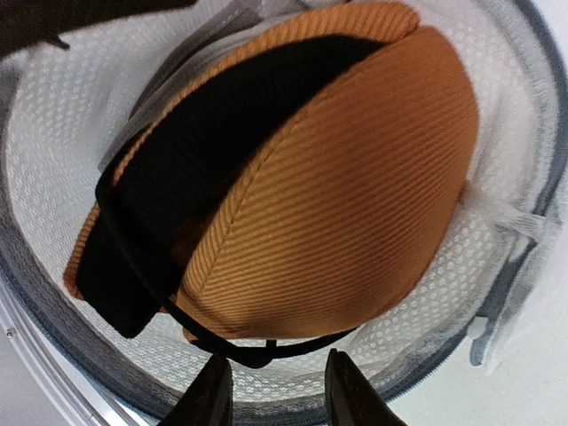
depth at point (345, 192) (cm) = 6.3
point (188, 238) or point (491, 399) farther away = point (491, 399)
sensor-to-point (180, 138) distance (cm) = 6.3
lens-to-point (210, 279) distance (cm) = 7.0
point (219, 390) camera depth (cm) = 7.7
spatial distance point (194, 320) to point (219, 390) (cm) = 2.2
